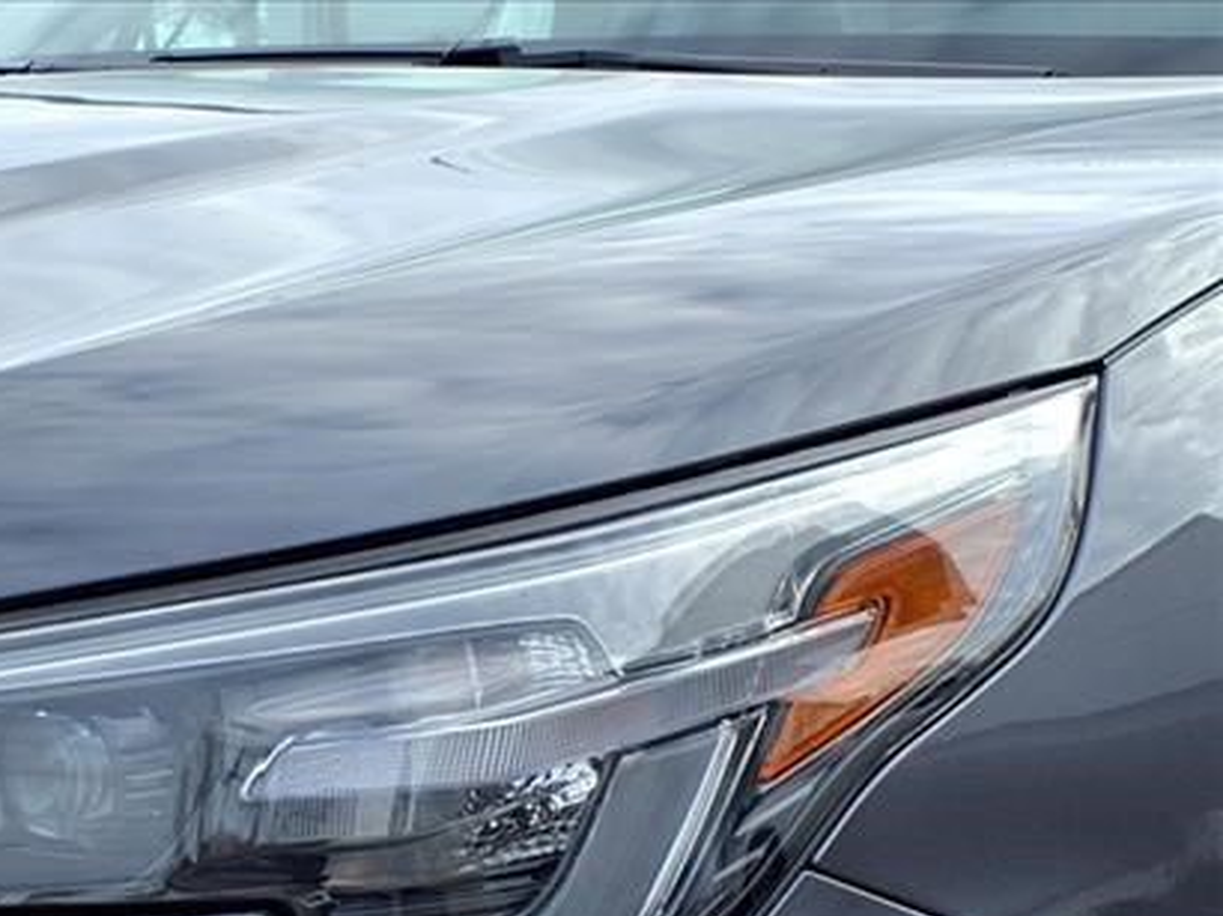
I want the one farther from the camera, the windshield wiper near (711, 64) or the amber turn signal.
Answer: windshield wiper
